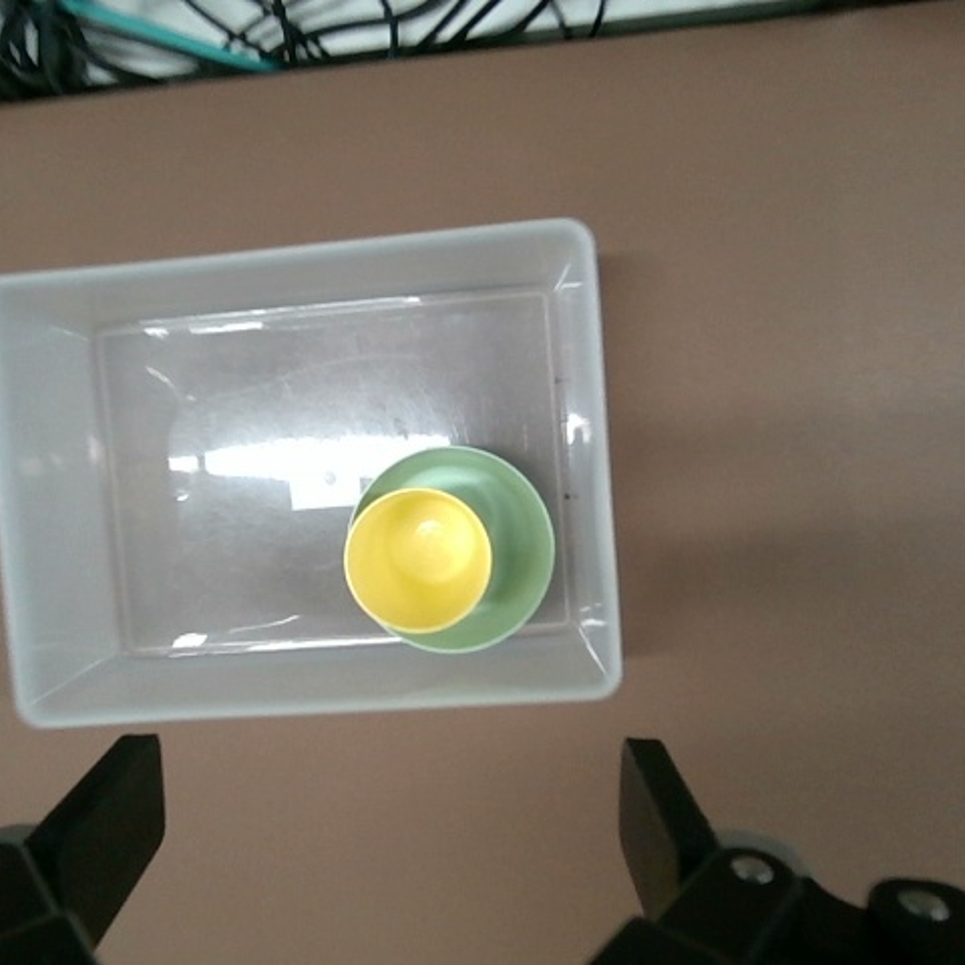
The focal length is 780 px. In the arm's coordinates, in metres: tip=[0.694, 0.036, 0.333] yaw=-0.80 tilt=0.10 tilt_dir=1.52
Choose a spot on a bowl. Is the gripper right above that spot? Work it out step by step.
Bowl: at (519, 543)
Where the gripper would land: (455, 605)
Offset right in the image ~ 0.036 m
Offset up in the image ~ 0.028 m
Image right, in the arm's axes = (cos(yaw), sin(yaw)) = (cos(-0.80), sin(-0.80)) = (0.697, -0.717)
Image up, in the arm's axes = (-sin(yaw), cos(yaw)) = (0.717, 0.697)
Move = offset right * image right + offset up * image up = 0.036 * (0.697, -0.717) + 0.028 * (0.717, 0.697) = (0.045, -0.006) m
Target = tip + move = (0.694, 0.036) + (0.045, -0.006) = (0.739, 0.030) m
Length of the move = sqrt(0.045**2 + (-0.006)**2) = 0.045 m
Lined up (within 0.02 m)? 0.045 >= 0.02, so no
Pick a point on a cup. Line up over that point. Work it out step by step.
Cup: at (417, 559)
Where the gripper would land: (455, 605)
Offset right in the image ~ -0.021 m
Offset up in the image ~ 0.022 m
Image right, in the arm's axes = (cos(yaw), sin(yaw)) = (cos(-0.80), sin(-0.80)) = (0.697, -0.717)
Image up, in the arm's axes = (-sin(yaw), cos(yaw)) = (0.717, 0.697)
Move = offset right * image right + offset up * image up = -0.021 * (0.697, -0.717) + 0.022 * (0.717, 0.697) = (0.001, 0.030) m
Target = tip + move = (0.694, 0.036) + (0.001, 0.030) = (0.695, 0.066) m
Length of the move = sqrt(0.001**2 + 0.030**2) = 0.030 m
Lined up before moving (within 0.02 m)? 0.030 >= 0.02, so no
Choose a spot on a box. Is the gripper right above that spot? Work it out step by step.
Box: at (43, 503)
Where the gripper would land: (455, 605)
Offset right in the image ~ -0.240 m
Offset up in the image ~ 0.054 m
Image right, in the arm's axes = (cos(yaw), sin(yaw)) = (cos(-0.80), sin(-0.80)) = (0.697, -0.717)
Image up, in the arm's axes = (-sin(yaw), cos(yaw)) = (0.717, 0.697)
Move = offset right * image right + offset up * image up = -0.240 * (0.697, -0.717) + 0.054 * (0.717, 0.697) = (-0.129, 0.210) m
Target = tip + move = (0.694, 0.036) + (-0.129, 0.210) = (0.565, 0.246) m
Length of the move = sqrt((-0.129)**2 + 0.210**2) = 0.246 m
Lined up (within 0.02 m)? 0.246 >= 0.02, so no
